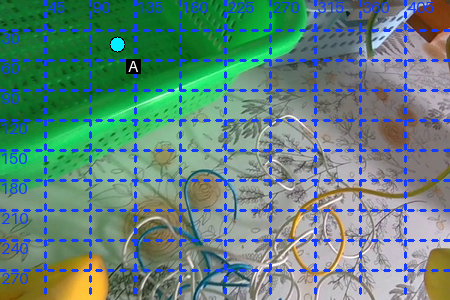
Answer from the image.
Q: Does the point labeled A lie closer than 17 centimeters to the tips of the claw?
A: No.
